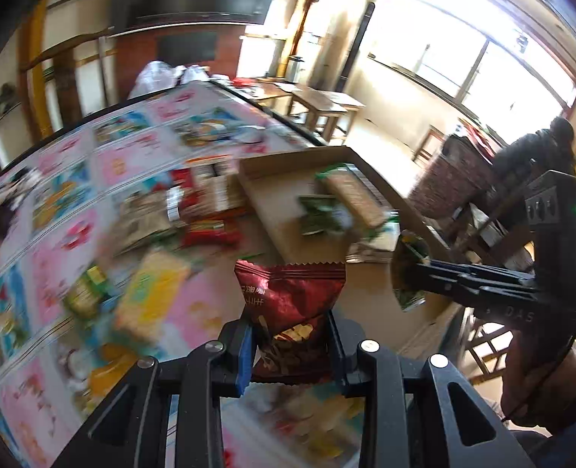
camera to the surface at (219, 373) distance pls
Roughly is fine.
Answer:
7 centimetres
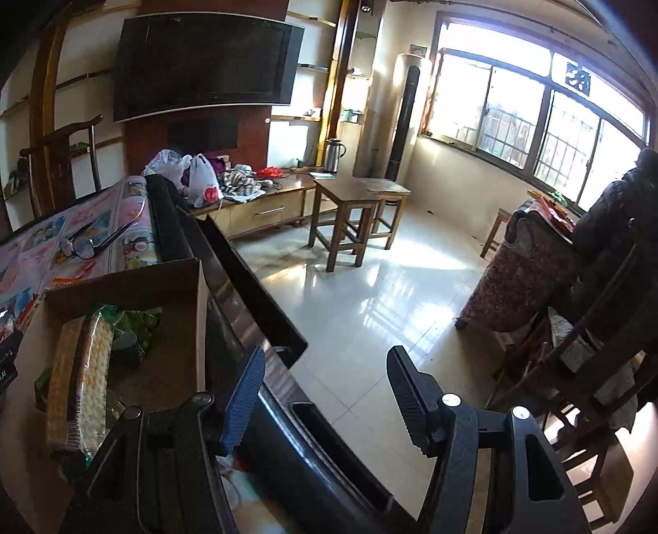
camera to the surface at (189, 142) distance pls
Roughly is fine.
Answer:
129 centimetres
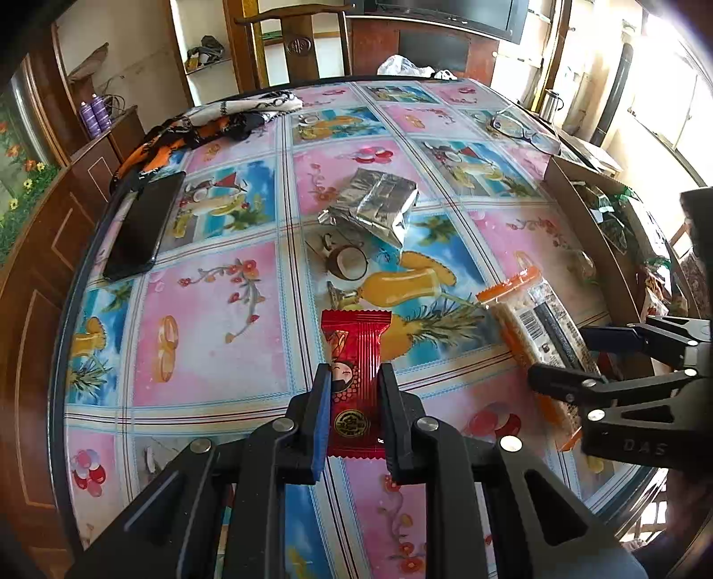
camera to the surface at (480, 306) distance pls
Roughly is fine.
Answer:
18 centimetres
